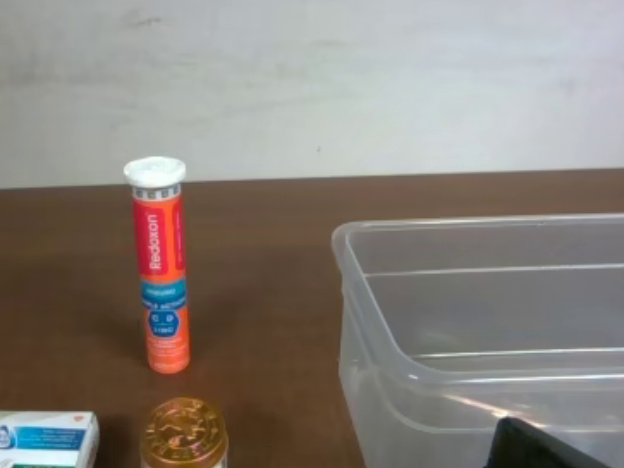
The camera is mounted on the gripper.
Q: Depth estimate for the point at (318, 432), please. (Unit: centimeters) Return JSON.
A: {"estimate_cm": 31.4}
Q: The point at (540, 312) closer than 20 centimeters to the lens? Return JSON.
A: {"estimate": false}
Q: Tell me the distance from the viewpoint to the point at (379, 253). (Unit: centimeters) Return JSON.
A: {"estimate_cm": 33.1}
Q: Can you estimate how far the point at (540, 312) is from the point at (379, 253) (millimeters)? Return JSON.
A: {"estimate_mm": 121}
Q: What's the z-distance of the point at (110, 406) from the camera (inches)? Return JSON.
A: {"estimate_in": 12.3}
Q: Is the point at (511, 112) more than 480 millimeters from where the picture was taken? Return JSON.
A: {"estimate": true}
